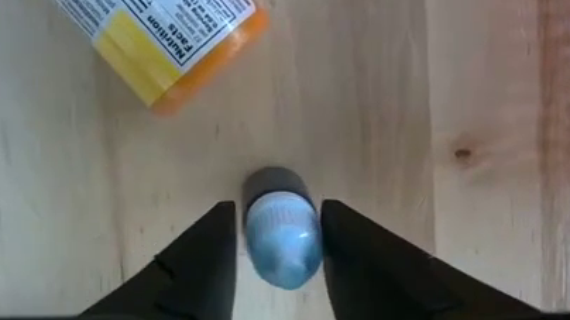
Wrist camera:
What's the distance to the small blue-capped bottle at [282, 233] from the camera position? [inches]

3.8 in

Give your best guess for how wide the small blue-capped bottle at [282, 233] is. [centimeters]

1.6 cm

